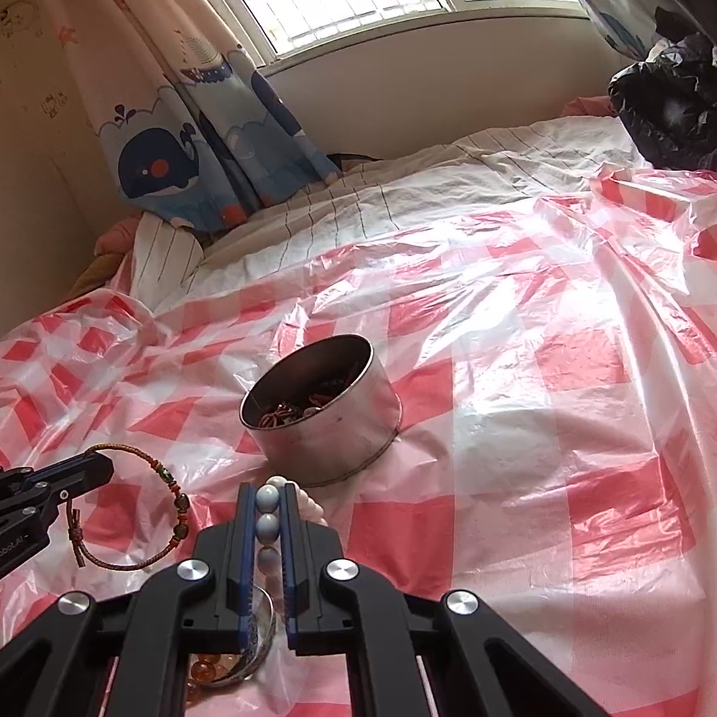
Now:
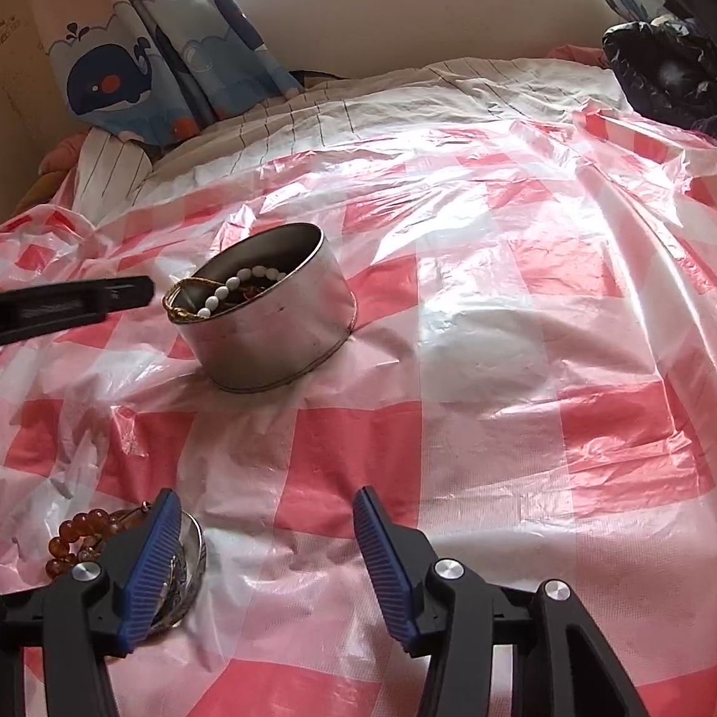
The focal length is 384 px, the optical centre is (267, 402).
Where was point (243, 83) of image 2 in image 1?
[285, 169]
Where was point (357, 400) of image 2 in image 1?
[402, 495]
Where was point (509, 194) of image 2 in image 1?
[533, 286]
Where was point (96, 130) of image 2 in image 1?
[149, 215]
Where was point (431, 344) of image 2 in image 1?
[463, 445]
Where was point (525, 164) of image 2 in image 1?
[548, 248]
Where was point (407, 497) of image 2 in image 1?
[441, 573]
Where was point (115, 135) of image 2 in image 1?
[167, 221]
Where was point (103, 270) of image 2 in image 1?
[167, 362]
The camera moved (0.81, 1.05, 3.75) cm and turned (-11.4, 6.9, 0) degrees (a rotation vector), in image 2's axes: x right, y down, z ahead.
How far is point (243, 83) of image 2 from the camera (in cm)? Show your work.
In image 1: (285, 169)
Lens distortion: too large to triangulate
Estimated depth ≈ 69.5 cm
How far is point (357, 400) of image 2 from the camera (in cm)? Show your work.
In image 1: (402, 495)
Lens distortion: too large to triangulate
Estimated depth ≈ 16.2 cm
